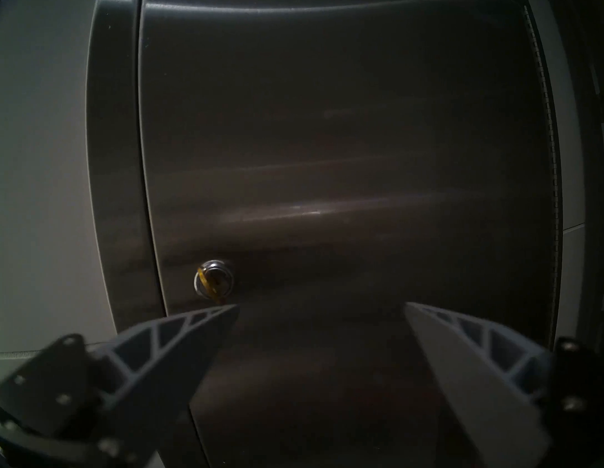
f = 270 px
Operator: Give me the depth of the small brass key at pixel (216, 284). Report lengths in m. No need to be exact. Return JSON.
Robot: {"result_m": 0.14}
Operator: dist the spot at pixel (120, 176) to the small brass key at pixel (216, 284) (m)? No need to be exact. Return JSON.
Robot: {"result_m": 0.07}
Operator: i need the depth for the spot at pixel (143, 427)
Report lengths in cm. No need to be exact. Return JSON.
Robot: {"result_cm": 6}
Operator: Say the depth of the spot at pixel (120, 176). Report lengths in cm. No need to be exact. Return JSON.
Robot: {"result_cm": 12}
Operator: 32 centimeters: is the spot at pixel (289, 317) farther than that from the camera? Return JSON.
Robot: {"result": false}
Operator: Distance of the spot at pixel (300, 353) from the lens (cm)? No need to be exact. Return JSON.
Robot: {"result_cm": 16}
